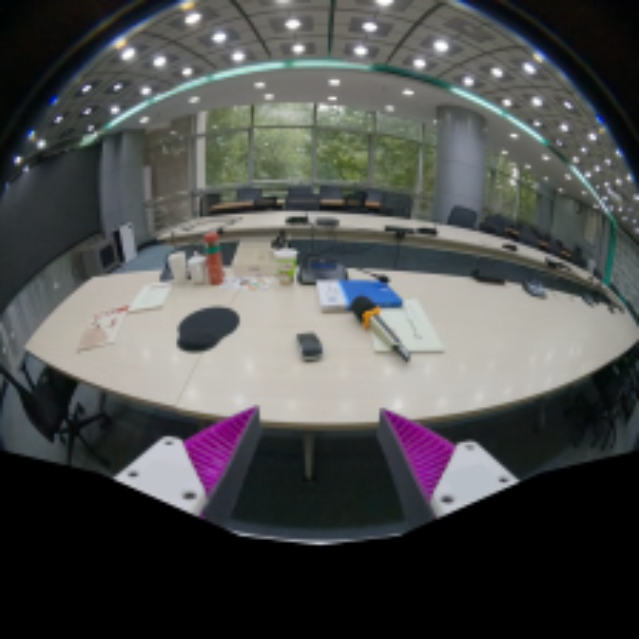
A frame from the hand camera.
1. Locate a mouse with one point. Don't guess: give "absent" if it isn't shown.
[309, 346]
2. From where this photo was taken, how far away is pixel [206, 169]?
~4.57 m.
